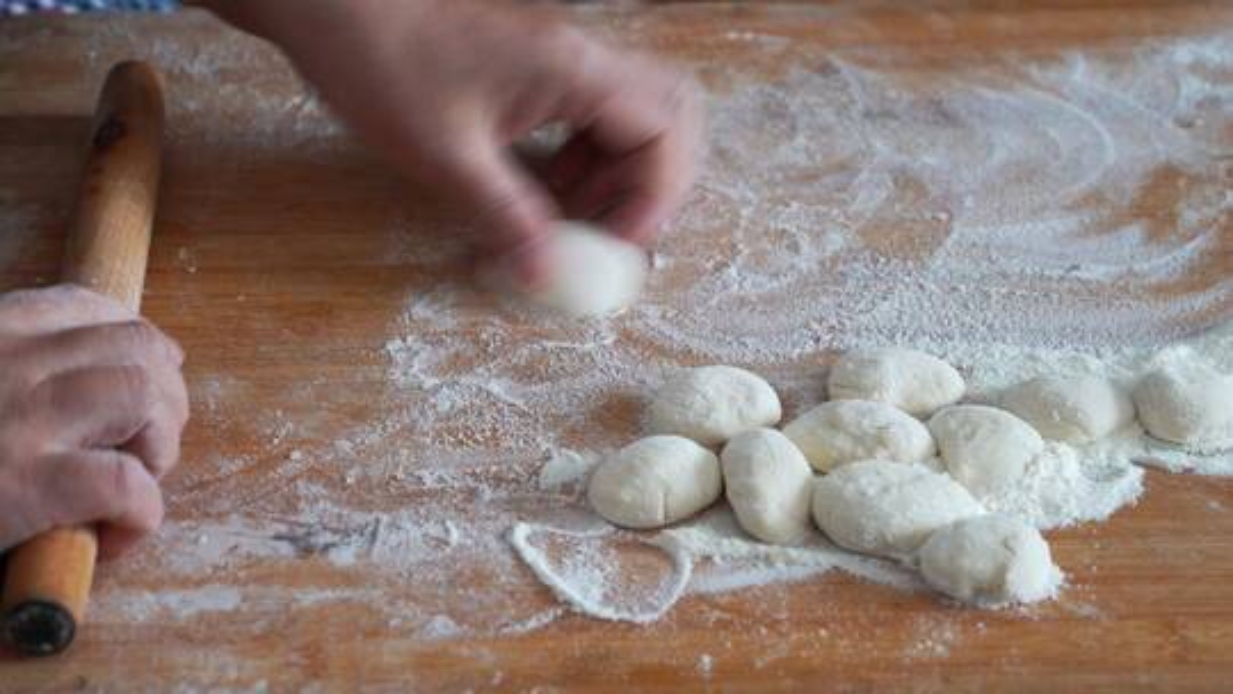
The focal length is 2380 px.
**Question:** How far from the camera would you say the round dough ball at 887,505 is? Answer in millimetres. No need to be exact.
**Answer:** 613mm

